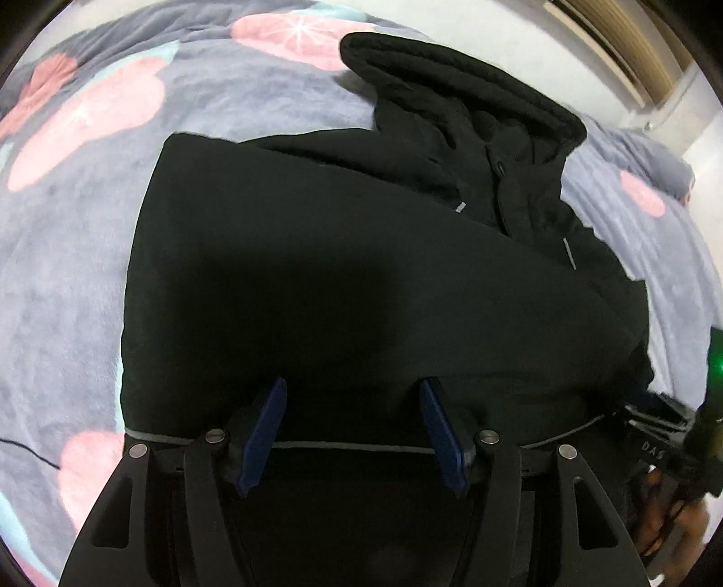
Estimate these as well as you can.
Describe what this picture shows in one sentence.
A black garment lies folded on a grey blanket with pink and pale blue patterns, with dark gripper parts in front of it.
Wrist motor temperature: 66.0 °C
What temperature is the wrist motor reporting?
66.0 °C
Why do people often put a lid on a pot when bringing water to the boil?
A lid keeps the heat in, so the water boils faster.
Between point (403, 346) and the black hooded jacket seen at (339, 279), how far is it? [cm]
3.8
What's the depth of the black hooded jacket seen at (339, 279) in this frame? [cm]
11.3
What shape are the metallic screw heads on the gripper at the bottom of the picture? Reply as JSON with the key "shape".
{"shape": "round"}
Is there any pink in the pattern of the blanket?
Yes, there is pink.
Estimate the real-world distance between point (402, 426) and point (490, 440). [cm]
4.5
